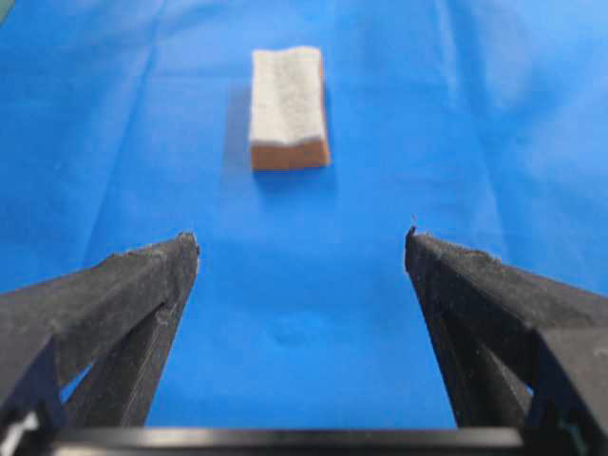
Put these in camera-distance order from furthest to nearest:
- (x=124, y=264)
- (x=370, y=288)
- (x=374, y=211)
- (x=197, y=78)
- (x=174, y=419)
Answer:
(x=197, y=78) → (x=374, y=211) → (x=370, y=288) → (x=174, y=419) → (x=124, y=264)

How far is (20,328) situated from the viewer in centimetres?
9.5

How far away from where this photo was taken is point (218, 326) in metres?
0.375

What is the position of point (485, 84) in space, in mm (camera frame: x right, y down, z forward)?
(158, -115, 496)

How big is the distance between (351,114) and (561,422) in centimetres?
41.7

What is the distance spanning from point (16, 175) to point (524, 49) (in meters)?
0.433

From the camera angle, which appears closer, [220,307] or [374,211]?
[220,307]

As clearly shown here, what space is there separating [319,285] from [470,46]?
0.280 m

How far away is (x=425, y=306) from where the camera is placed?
0.149 metres

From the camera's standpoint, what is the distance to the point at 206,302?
38.6 cm

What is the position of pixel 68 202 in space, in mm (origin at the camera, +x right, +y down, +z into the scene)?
(-166, -16, 446)

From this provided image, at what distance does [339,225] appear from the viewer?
0.416 metres

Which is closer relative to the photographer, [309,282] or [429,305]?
[429,305]

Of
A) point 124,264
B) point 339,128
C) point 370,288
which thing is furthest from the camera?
point 339,128

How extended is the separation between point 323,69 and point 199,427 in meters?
0.321

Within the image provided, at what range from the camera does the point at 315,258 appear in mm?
400

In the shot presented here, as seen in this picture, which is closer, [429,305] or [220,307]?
[429,305]

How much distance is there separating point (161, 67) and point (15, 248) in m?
0.213

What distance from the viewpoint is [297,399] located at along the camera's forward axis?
0.342 meters

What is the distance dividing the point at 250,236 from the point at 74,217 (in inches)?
5.16

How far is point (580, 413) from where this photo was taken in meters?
0.086

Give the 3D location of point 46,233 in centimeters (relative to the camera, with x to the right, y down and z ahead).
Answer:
(-17.6, 0.7, 42.9)

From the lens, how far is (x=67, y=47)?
57.5 centimetres
